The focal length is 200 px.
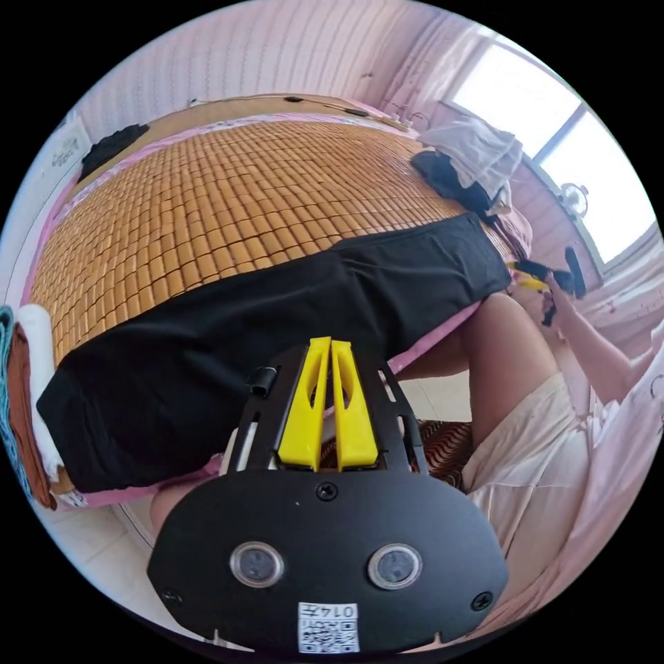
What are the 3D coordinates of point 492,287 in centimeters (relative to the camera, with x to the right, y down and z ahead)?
(41.3, -13.4, 40.4)

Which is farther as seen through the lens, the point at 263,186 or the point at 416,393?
the point at 416,393

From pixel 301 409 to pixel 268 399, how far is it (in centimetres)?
1.5

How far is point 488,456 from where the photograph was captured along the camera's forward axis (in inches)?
8.38

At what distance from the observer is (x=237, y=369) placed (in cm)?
19.6

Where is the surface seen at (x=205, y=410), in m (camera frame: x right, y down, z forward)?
(-0.138, 0.077, 0.173)

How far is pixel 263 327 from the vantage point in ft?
0.696

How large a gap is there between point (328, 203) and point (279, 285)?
0.222m

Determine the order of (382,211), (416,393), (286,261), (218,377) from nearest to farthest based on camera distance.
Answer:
(218,377), (286,261), (382,211), (416,393)

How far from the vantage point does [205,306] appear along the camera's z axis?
0.648 ft

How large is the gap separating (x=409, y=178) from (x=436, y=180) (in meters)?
0.115

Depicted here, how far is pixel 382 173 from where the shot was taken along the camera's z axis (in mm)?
431

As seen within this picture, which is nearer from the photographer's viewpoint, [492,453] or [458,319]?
[492,453]

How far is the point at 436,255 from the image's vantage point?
1.114 feet

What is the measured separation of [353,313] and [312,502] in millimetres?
220

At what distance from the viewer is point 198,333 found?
0.589 ft

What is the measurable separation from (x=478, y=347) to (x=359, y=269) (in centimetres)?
31.1

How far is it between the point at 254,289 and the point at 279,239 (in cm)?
10.2

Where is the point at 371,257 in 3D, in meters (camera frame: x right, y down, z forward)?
(0.057, -0.125, 0.285)

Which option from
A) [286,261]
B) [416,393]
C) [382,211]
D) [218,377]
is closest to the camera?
[218,377]

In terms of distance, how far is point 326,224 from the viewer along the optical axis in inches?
11.79

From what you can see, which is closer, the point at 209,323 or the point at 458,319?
the point at 209,323

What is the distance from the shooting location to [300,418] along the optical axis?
7.2 cm
